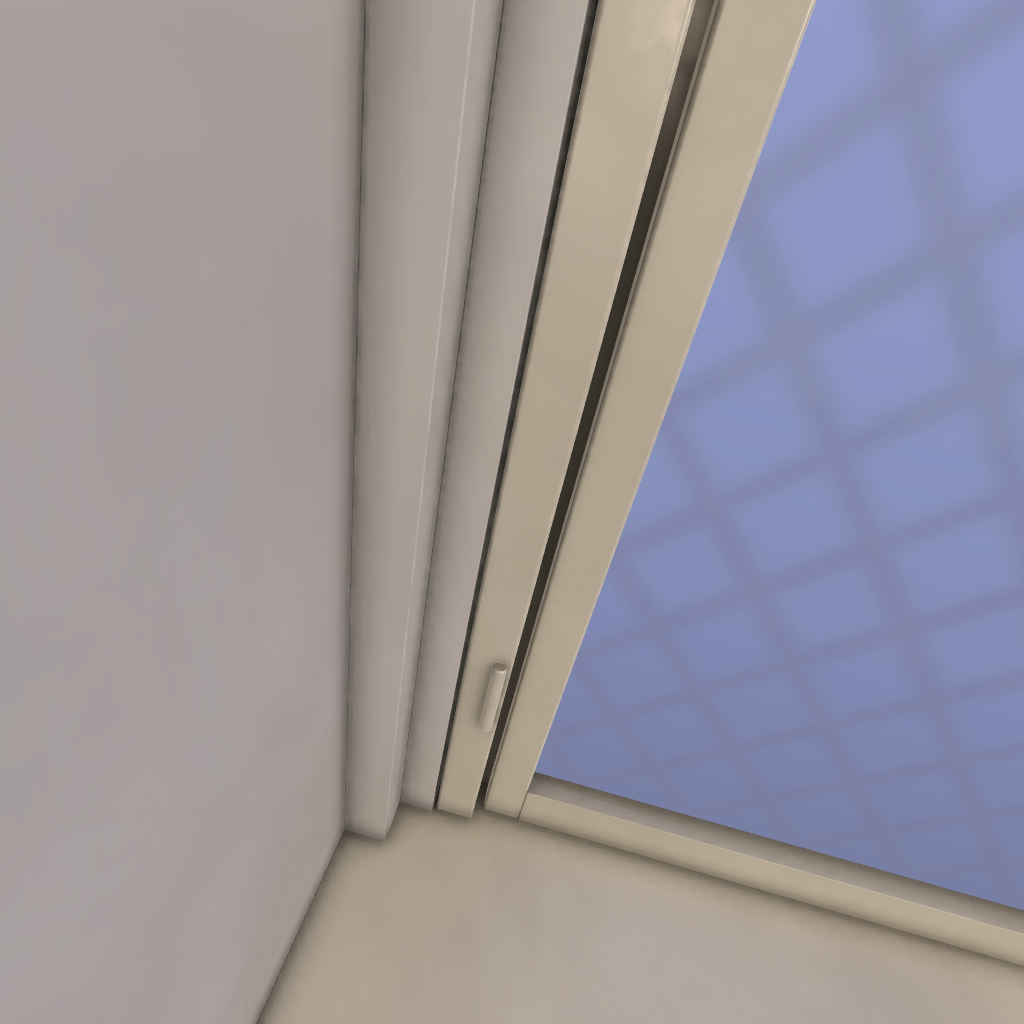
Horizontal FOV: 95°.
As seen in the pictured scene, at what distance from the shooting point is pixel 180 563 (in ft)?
0.768

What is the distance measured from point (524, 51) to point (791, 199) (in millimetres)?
230

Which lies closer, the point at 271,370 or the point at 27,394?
the point at 27,394

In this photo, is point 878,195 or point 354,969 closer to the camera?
point 878,195

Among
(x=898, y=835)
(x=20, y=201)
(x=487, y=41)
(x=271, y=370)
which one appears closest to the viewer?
(x=20, y=201)

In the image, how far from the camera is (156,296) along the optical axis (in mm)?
185

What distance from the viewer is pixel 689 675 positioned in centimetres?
61.4

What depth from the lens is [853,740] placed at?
61.9 centimetres

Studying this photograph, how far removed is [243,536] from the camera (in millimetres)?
280

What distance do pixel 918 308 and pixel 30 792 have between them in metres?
0.635

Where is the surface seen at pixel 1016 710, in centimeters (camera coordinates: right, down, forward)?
(60.2, 23.7, 55.5)

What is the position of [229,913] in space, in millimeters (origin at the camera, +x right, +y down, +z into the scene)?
(-237, 336, 390)

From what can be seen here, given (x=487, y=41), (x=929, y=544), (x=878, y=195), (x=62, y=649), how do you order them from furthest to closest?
(x=929, y=544) → (x=878, y=195) → (x=487, y=41) → (x=62, y=649)

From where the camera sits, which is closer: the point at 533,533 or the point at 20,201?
the point at 20,201

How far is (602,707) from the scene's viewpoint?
0.668 metres

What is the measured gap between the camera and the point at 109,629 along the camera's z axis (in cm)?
20.2

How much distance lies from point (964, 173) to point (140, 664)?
62.3cm

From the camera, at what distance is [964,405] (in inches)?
16.40

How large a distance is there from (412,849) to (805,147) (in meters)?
0.941

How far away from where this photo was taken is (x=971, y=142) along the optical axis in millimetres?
338

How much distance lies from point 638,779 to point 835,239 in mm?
733

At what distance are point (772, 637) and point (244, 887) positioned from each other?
599 mm

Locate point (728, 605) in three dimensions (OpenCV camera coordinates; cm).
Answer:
(25.8, 11.1, 55.4)
